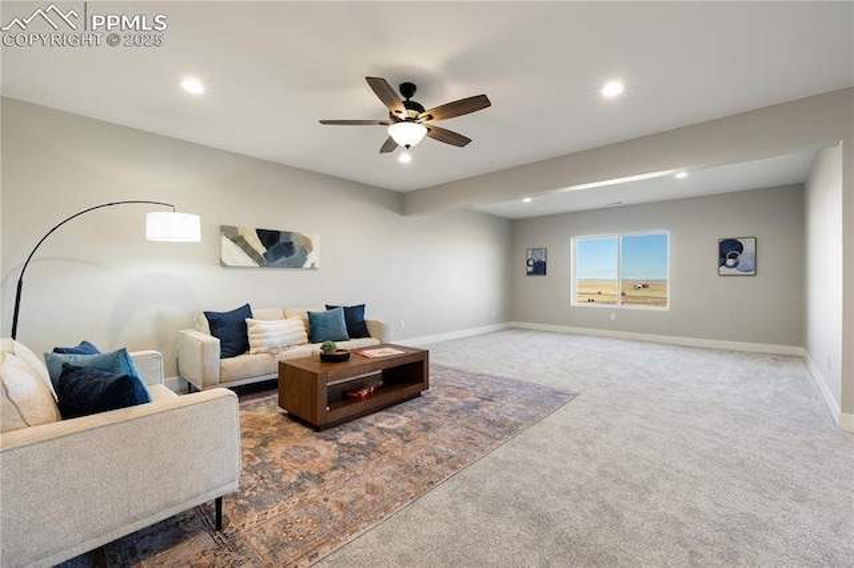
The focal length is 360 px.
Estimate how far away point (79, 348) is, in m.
2.119
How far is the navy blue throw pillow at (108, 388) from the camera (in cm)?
149.0
